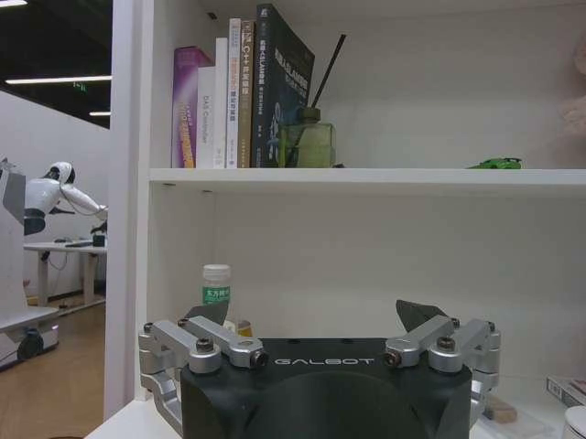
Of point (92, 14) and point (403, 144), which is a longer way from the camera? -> point (92, 14)
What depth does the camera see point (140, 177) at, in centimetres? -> 52 cm
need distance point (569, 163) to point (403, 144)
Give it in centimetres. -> 28 cm
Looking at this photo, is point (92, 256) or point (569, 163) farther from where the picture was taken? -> point (92, 256)
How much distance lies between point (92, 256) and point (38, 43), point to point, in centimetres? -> 459 cm
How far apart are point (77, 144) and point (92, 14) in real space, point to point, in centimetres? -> 169 cm
